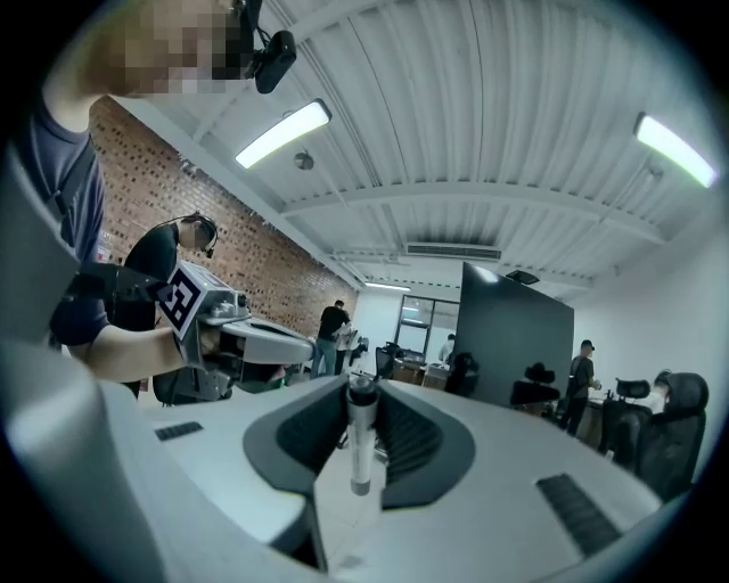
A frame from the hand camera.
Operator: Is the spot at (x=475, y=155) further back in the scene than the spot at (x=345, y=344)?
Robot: No
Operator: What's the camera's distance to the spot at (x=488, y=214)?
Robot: Approximately 176 cm
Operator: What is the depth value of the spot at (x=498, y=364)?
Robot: Approximately 68 cm
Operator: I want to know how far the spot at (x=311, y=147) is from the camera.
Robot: Approximately 149 cm
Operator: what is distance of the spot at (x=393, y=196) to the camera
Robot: Approximately 175 cm
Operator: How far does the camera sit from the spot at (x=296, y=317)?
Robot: Approximately 327 cm
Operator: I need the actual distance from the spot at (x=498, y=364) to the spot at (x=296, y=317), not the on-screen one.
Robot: Approximately 327 cm
